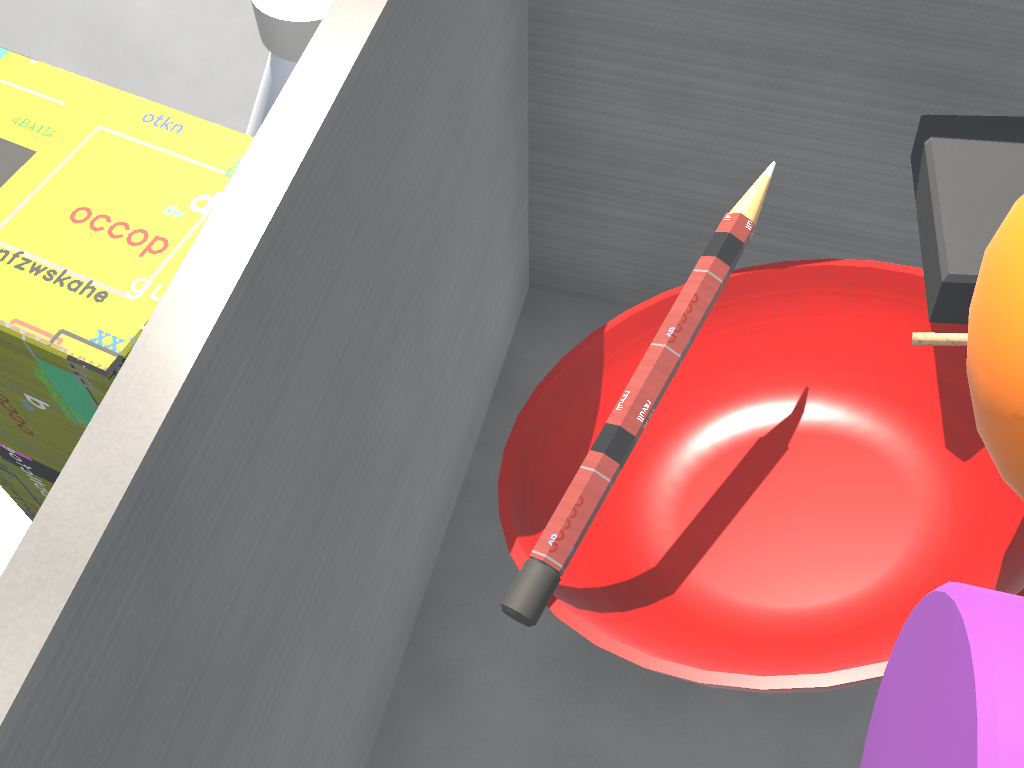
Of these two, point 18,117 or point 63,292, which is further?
point 18,117

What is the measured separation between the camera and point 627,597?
26.6cm

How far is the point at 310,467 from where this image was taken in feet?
0.733

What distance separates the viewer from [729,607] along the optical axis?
0.264 metres

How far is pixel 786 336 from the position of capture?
313mm

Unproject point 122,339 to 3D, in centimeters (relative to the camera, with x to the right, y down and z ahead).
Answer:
(-8.1, -0.9, 22.1)

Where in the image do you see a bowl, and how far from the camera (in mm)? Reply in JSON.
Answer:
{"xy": [770, 481], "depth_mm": 290}

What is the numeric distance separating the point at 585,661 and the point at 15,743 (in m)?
0.242

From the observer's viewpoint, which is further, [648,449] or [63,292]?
[648,449]

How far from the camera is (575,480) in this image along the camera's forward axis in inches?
9.83

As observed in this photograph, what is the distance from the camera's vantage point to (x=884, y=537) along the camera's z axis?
266 mm

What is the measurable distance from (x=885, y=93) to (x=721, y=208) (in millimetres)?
73

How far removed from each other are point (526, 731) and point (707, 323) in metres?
0.144

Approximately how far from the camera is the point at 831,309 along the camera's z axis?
30.7cm

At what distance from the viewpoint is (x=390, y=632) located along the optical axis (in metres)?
0.331

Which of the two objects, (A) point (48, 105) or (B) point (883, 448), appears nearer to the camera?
(A) point (48, 105)

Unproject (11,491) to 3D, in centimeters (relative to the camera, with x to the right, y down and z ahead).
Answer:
(-16.1, 3.5, 34.2)

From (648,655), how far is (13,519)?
0.271 meters
